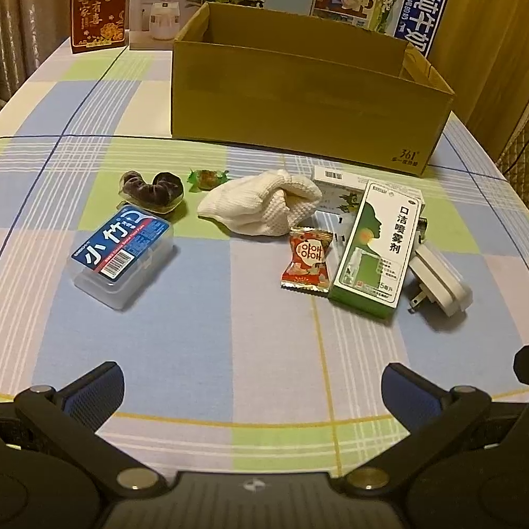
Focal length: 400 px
Query: For someone opposite the camera, to bring the red snack packet at x=306, y=272 closer to the blue label at x=115, y=246, should I say move it to your left or right?
Result: right
Query: Horizontally in the camera view, the space between the red snack packet at x=306, y=272 and the blue label at x=115, y=246 lies on which side of the red snack packet at x=306, y=272, left or right?
Result: left
